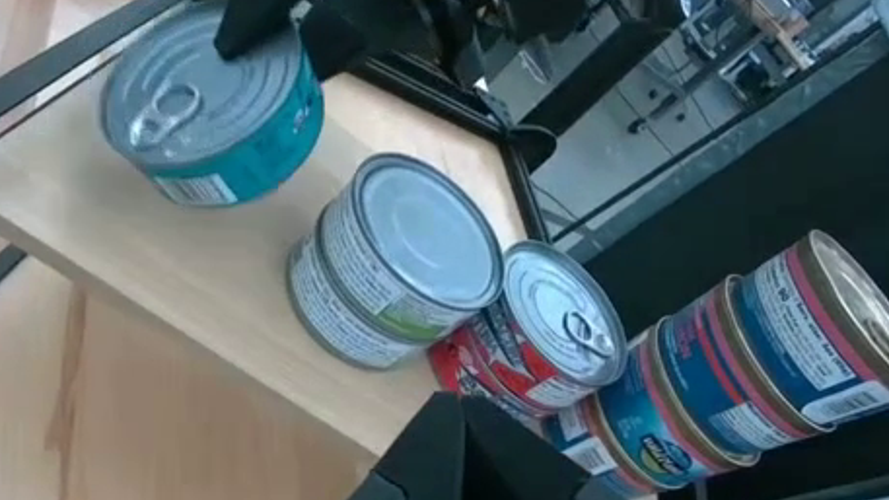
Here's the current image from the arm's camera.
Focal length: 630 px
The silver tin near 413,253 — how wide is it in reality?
7.5 centimeters
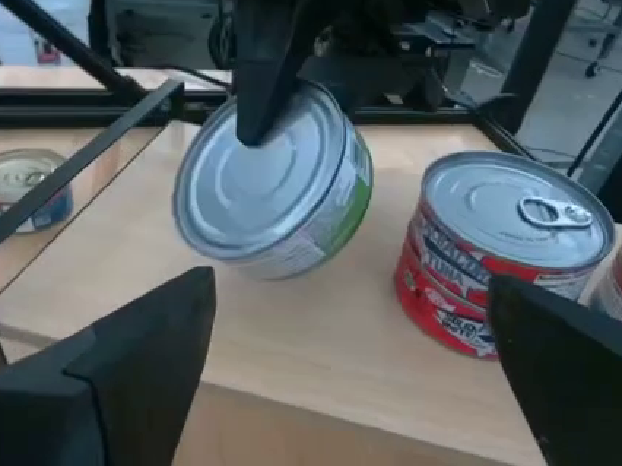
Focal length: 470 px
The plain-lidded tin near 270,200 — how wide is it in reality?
8.0 centimeters
